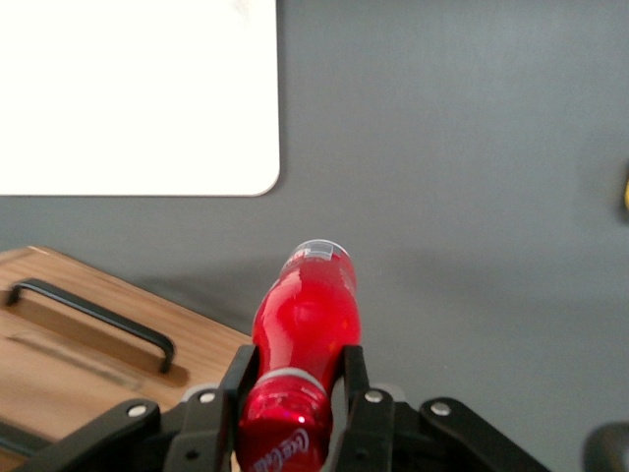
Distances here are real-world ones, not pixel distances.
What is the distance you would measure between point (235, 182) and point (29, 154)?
25.6 cm

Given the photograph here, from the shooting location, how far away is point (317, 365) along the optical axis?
0.14 meters

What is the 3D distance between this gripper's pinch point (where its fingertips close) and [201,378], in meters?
0.28

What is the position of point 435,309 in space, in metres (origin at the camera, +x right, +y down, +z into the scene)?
(0.151, 0.094, 0.488)

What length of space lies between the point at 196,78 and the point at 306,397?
1.384 ft

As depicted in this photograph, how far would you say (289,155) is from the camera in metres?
0.45

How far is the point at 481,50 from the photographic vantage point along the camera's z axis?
16.69 inches

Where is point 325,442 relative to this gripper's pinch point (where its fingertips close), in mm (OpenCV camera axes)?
(12, 8, -43)

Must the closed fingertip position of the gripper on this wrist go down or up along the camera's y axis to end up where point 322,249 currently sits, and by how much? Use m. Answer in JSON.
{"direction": "up", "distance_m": 0.045}

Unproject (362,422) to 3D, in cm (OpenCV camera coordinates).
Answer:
(1.1, 4.7, 9.5)

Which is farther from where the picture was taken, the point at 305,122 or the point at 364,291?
the point at 364,291

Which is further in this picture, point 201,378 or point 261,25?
point 261,25

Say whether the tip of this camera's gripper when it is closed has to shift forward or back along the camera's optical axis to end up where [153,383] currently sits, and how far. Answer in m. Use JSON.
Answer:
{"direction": "forward", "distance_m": 0.207}

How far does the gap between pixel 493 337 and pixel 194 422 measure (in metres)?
0.48

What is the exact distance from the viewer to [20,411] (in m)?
0.28

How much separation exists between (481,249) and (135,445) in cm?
45.1

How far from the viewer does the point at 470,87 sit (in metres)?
0.43

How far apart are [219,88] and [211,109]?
0.086 feet

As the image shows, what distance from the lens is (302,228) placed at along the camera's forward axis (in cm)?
47.1

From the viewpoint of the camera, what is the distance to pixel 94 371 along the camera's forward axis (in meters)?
0.35

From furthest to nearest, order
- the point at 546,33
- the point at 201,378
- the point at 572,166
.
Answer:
the point at 572,166
the point at 546,33
the point at 201,378

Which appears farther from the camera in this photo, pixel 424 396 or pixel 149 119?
pixel 424 396

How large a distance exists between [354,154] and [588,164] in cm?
27.8

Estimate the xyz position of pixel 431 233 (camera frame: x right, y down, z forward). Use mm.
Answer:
(140, -4, 468)

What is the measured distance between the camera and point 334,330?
15.1 centimetres

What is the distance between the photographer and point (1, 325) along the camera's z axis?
1.139 ft

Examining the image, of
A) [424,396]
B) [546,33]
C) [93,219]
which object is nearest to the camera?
[546,33]
